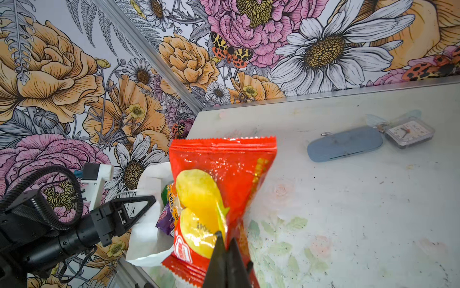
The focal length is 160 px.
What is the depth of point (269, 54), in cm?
52.8
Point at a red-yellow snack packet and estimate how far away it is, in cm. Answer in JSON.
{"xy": [224, 166], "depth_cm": 9.7}
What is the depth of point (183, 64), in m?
0.713
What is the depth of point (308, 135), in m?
0.505
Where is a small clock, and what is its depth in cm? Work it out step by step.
Location: (409, 132)
Edge pixels: (405, 118), (414, 145)
Size in the image = √((414 − 405)² + (145 − 118)²) = 28 px
Real size ≈ 6.4 cm
Depth = focal length × real size / size in the image = 160 × 6.4 / 28 = 36.6 cm
